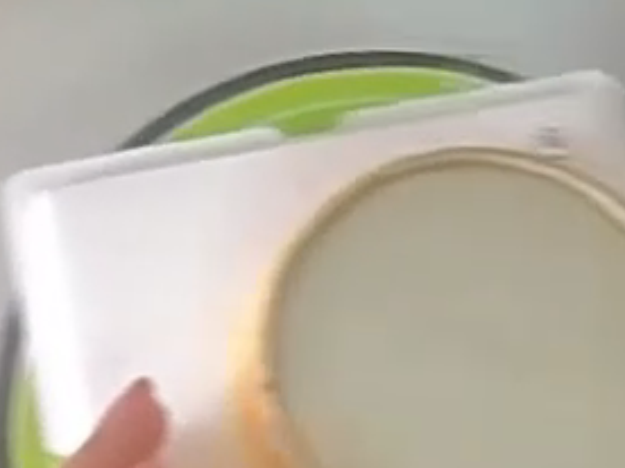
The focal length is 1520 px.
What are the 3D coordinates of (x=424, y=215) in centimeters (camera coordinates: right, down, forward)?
(3.4, -0.6, 47.8)

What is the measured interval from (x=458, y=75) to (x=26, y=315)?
0.195 m

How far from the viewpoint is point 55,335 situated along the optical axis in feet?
1.768

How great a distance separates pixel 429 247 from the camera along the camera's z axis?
0.473 metres

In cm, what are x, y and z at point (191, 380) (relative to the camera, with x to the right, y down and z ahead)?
(-4.2, 5.1, 52.9)

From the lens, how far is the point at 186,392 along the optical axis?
528mm

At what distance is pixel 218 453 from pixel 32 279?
0.095m

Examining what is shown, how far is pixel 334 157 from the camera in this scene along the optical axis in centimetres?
55.3

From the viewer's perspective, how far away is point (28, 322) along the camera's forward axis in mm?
549

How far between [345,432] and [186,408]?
0.086 metres

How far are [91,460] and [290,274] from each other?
85 millimetres

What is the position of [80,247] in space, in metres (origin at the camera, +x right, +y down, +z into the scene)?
(-0.082, 0.005, 0.537)

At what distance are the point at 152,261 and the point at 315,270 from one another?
8.3cm

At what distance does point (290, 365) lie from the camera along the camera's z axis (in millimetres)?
464

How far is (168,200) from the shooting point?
539mm

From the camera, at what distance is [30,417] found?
0.541 meters

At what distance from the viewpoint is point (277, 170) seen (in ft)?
1.794
